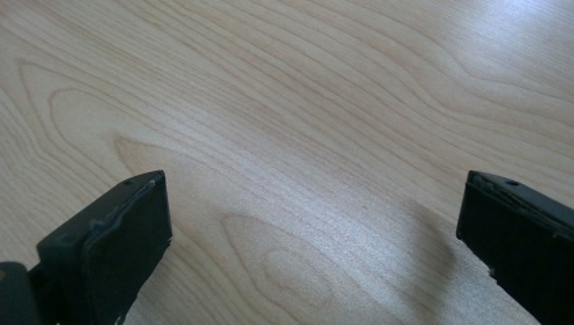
From the lens, the spot at pixel (83, 61) is about 0.139 meters away.
From the lens, the spot at pixel (352, 121) is about 0.124 meters away.
From the lens, the spot at pixel (52, 60) is about 0.139 meters away.
From the lens, the spot at pixel (26, 118) is about 0.124 meters away.
From the lens, the spot at pixel (320, 155) is about 0.117 meters away.
From the lens, the spot at pixel (420, 38) is about 0.147 meters away.
The distance between the lens and the spot at pixel (46, 211) is 0.105 meters.
